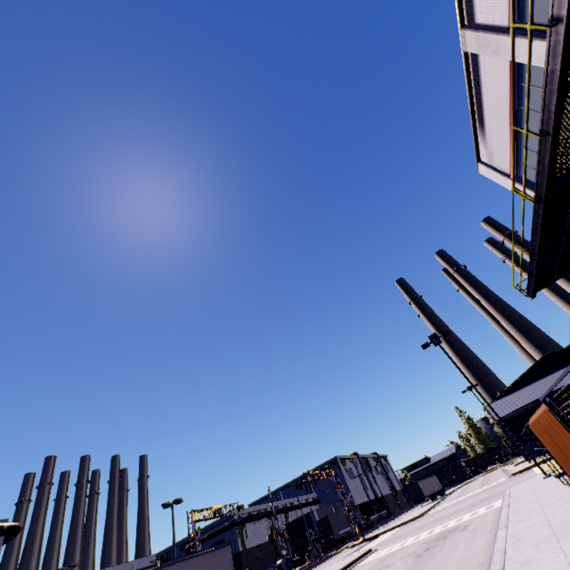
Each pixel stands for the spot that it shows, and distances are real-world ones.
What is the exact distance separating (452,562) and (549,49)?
1531 centimetres

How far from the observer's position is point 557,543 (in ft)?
20.5

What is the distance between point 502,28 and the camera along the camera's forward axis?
1094 centimetres

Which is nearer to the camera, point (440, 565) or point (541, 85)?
point (440, 565)

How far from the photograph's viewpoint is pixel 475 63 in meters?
13.2

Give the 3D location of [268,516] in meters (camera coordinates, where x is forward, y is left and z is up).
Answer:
(57.41, 3.32, -46.55)

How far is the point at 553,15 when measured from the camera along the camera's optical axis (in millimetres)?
6012

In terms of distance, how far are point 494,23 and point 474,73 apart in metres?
2.72

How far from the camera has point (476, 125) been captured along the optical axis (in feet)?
52.4

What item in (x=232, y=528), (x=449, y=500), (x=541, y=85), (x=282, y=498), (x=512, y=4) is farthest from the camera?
(x=282, y=498)

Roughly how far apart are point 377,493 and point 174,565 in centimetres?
8012

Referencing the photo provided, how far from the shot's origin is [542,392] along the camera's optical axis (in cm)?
3912

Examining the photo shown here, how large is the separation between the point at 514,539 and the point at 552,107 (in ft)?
38.6

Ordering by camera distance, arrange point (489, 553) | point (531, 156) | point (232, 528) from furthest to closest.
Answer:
point (232, 528) → point (531, 156) → point (489, 553)

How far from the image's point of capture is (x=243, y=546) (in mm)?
50094

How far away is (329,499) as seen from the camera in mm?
72188

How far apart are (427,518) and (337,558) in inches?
444

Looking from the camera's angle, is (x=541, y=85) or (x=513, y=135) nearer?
(x=513, y=135)

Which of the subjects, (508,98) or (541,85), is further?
(508,98)

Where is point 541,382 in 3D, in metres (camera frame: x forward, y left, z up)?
(41.94, -37.81, -14.35)

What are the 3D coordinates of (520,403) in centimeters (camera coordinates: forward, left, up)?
(3988, -3296, -1664)

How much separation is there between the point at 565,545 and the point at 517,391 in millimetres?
49692

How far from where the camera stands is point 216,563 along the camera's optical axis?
1672 centimetres
